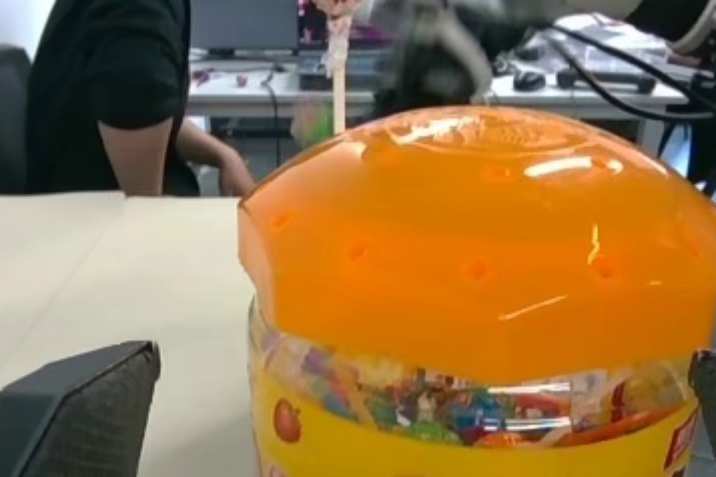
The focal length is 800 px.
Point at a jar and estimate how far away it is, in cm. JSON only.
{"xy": [482, 433], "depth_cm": 17.6}
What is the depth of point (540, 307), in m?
0.168
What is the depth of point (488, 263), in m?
0.172
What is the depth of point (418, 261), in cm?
17.5
